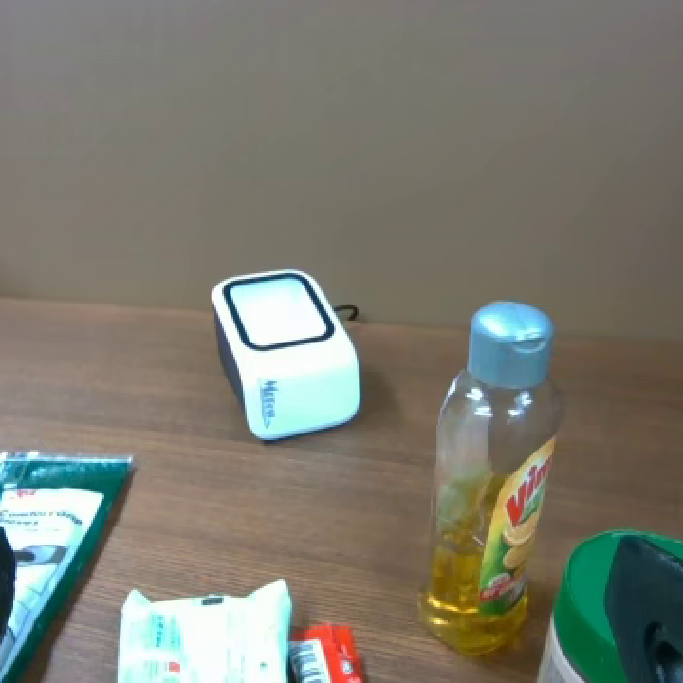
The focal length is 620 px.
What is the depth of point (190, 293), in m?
0.674
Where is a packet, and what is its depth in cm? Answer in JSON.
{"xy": [209, 638], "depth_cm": 27.0}
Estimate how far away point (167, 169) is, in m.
0.615
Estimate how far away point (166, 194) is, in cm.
62.7
